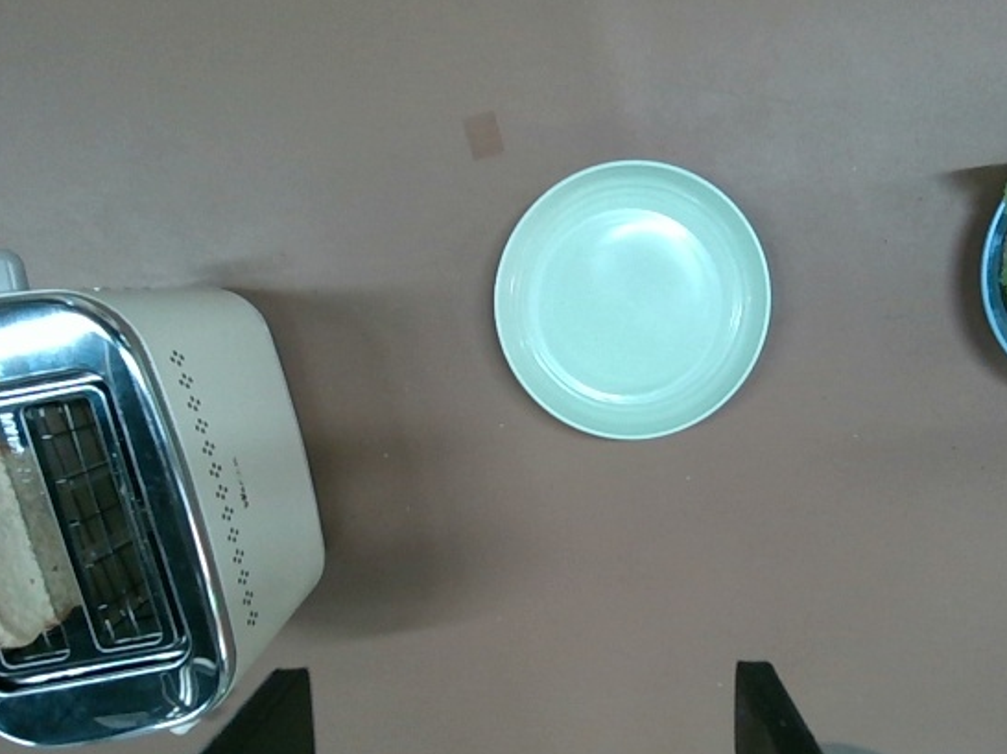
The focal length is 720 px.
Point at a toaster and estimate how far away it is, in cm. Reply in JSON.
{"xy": [255, 456], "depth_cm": 45.4}
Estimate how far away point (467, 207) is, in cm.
52.3
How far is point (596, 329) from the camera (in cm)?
53.2
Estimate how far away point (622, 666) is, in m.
0.590
